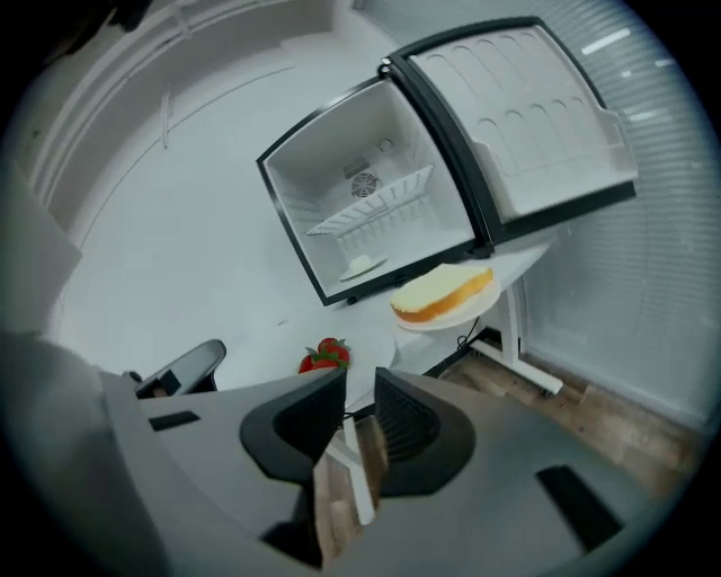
The dish near (361, 267) closer than 90 cm to the lens?
Yes.

The surface at (491, 205) closer than 50 cm to the lens?
Yes.

The cake slice near (442, 292) closer than 34 cm to the lens?
Yes.

The surface at (236, 329) closer than 170 cm to the lens?
Yes.

The surface at (412, 292) closer than 14 cm to the lens?
No.

